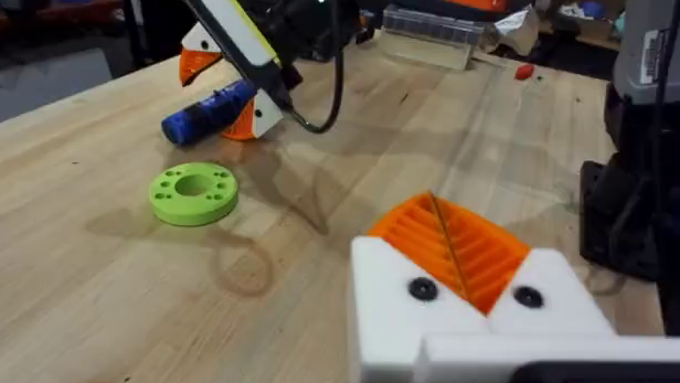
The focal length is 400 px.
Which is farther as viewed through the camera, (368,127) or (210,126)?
(368,127)

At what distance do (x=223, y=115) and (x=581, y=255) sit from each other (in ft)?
1.496

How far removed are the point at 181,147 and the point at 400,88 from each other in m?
0.393

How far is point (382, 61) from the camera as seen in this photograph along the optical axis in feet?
2.701

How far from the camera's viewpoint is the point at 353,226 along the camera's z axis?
16.64 inches

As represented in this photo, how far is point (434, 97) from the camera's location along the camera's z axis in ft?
2.295

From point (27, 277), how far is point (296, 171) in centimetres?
28.0

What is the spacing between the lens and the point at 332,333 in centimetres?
32.1

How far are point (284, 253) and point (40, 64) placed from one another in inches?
55.32

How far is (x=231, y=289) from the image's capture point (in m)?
0.345

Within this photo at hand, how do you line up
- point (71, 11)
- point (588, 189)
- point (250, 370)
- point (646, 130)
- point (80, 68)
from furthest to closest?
point (80, 68), point (71, 11), point (588, 189), point (646, 130), point (250, 370)

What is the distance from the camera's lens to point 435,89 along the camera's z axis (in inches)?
28.60

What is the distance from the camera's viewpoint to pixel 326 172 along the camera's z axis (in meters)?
0.495

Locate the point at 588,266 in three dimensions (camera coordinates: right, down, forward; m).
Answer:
(0.249, 0.075, 0.406)

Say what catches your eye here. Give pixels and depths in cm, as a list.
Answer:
- screwdriver [210,112]: 52.4 cm

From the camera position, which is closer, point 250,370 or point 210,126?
point 250,370

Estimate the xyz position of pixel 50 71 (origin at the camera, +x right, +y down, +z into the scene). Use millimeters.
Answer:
(-972, -404, 1334)

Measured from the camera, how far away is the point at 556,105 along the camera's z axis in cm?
71.6
